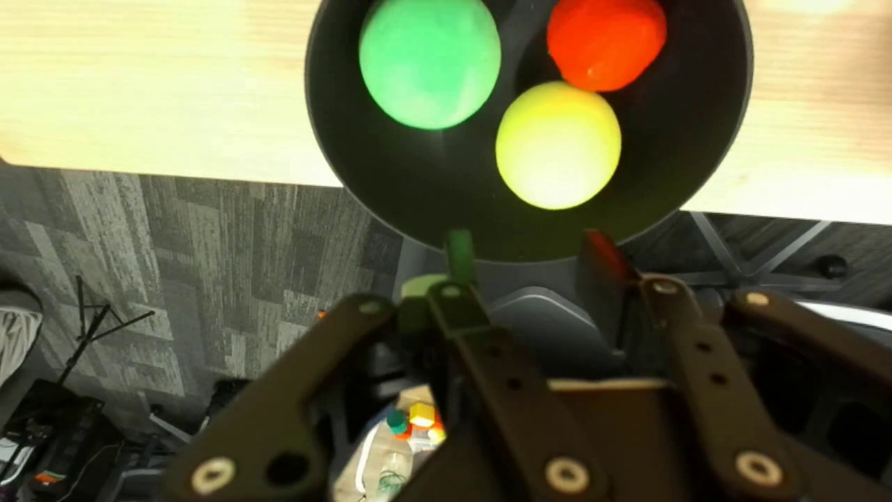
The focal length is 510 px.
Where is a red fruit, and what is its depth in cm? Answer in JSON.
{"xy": [605, 44], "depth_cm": 20.8}
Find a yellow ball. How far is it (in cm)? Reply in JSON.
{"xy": [557, 145], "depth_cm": 22.4}
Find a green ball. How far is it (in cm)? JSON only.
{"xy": [430, 63], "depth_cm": 20.4}
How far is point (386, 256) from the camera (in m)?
1.46
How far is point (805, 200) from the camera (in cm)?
29.1
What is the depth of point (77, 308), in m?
2.01
